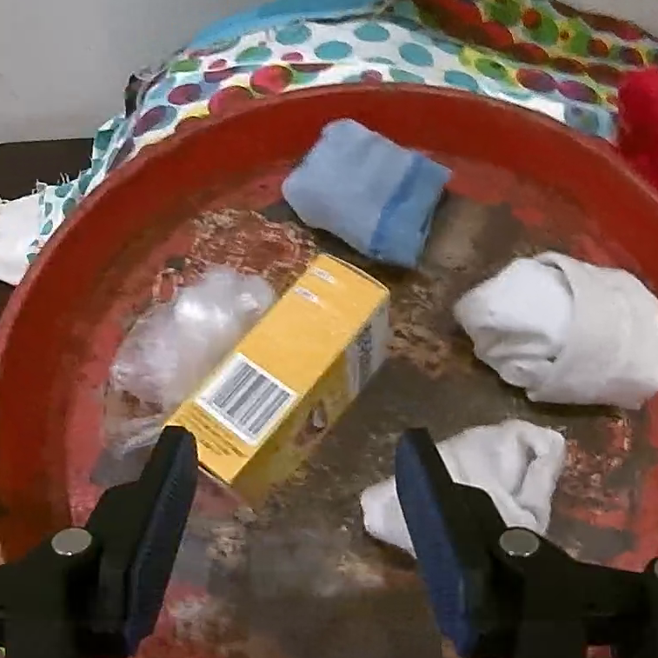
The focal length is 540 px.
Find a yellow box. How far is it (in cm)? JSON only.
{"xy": [271, 400], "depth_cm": 16.5}
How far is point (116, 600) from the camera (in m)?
0.064
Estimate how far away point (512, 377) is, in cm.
19.7
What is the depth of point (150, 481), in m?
0.090
